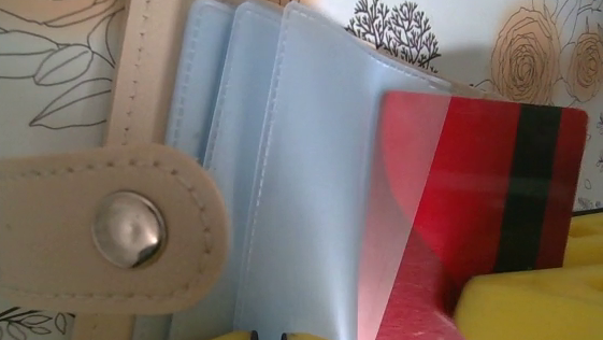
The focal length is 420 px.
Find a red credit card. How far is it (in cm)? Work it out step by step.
Pixel: (475, 175)
Edge pixels: (366, 231), (563, 257)
Apparent size = sqrt((563 - 366)^2 + (257 - 231)^2) = 199 px
Physical size: about 5.2 cm
Distance = focal length * physical size / apparent size = 420 * 5.2 / 199 = 11.0 cm
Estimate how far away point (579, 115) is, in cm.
10.4
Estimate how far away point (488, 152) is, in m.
0.106
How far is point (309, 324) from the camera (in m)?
0.100
